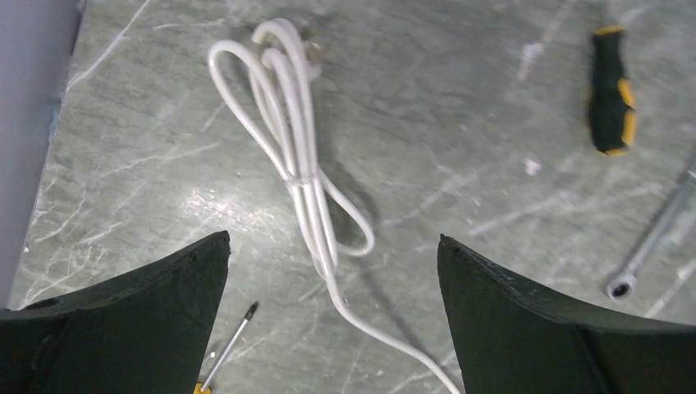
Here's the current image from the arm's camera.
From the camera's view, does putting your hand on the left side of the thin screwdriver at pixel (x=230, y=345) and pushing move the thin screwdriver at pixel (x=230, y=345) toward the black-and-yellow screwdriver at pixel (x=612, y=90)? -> yes
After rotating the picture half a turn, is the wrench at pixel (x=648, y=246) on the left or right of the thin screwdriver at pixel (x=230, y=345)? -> left
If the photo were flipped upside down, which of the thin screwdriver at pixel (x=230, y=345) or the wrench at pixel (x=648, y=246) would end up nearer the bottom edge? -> the wrench
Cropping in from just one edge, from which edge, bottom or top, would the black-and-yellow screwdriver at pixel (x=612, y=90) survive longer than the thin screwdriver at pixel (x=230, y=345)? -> bottom
